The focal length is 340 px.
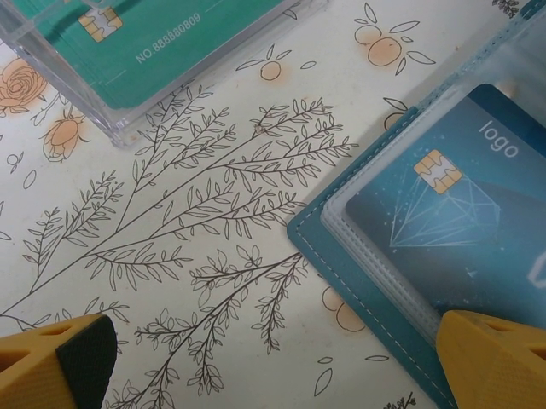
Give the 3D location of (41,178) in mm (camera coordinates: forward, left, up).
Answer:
(138, 94, 11)

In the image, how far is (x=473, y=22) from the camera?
122mm

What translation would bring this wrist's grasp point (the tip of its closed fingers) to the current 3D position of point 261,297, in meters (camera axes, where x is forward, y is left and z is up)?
(0.018, 0.005, 0.004)

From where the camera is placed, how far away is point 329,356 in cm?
10.4

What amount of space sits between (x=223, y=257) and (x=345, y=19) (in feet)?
0.339

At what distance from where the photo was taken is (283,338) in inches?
4.25

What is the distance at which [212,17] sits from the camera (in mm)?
120

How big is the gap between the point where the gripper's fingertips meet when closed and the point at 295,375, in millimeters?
23

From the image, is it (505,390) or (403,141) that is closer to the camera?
(505,390)

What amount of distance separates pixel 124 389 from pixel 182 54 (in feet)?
0.392

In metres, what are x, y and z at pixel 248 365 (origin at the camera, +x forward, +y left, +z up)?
(0.108, 0.007, -0.052)

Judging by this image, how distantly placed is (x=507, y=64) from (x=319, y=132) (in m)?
0.062

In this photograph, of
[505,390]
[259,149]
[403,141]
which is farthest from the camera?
[259,149]

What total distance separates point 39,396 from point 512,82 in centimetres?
14.7

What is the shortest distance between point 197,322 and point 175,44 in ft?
0.323

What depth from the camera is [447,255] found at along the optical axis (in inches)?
3.79

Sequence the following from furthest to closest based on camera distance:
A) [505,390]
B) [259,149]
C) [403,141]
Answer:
[259,149] → [403,141] → [505,390]

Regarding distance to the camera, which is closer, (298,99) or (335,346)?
(335,346)

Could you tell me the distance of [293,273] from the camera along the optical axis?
0.368 feet

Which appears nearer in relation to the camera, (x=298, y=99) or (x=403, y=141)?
(x=403, y=141)

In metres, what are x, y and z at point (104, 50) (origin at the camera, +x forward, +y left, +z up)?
(0.113, 0.056, 0.052)

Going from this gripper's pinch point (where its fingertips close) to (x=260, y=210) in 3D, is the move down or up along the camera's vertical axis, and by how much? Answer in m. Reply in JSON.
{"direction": "up", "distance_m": 0.033}

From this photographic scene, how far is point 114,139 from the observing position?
5.22 inches

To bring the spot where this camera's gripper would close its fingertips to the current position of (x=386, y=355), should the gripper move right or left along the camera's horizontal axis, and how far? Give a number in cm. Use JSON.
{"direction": "right", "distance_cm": 3.4}

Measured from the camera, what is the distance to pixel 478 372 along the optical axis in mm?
77

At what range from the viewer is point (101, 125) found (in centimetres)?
13.1

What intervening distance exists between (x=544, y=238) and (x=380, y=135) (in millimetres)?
56
